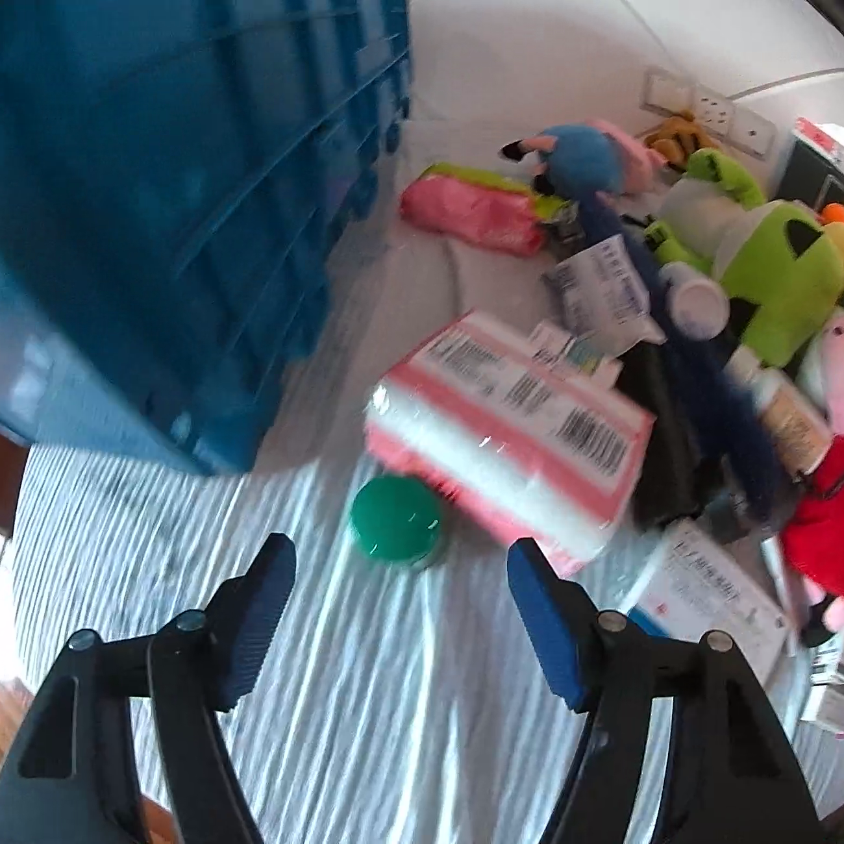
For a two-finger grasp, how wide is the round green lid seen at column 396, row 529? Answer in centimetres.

roughly 4.0 cm

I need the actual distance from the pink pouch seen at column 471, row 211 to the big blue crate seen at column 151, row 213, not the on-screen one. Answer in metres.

roughly 0.282 m

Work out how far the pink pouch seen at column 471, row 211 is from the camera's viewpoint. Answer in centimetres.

roughly 30.0 cm

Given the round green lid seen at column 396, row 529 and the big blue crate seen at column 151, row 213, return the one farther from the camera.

the round green lid

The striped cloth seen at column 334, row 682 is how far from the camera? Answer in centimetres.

roughly 17.0 cm

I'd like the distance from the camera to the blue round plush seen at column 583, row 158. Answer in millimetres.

roughly 298 mm

